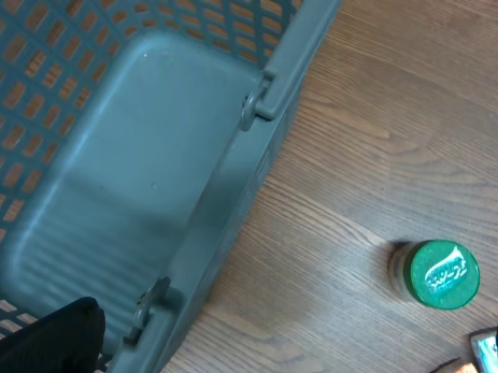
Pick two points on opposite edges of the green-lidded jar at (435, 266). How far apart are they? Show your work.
Physical span ≈ 6.2 cm
Endpoints: (435, 240), (435, 307)
Span in the image = 307 - 240 = 67 px
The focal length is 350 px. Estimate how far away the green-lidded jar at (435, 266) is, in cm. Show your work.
Depth = focal length * physical span / span in the image = 350 * 6.2 / 67 = 32.4 cm
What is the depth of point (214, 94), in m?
0.442
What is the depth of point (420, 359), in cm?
39.1
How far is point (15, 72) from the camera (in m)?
0.318
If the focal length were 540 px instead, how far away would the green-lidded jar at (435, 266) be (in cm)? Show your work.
Depth = focal length * physical span / span in the image = 540 * 6.2 / 67 = 50.0 cm
